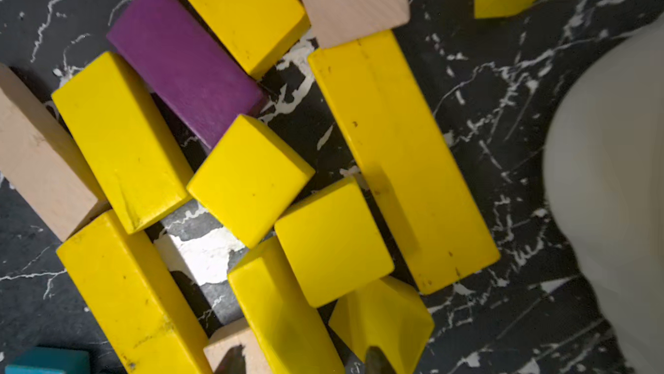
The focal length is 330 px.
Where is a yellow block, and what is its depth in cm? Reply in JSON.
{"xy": [110, 114], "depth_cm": 12.7}
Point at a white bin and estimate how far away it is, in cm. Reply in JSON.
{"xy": [632, 130], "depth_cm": 8.3}
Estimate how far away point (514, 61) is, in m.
0.12
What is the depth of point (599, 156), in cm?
9.3
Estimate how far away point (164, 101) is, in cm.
12.6
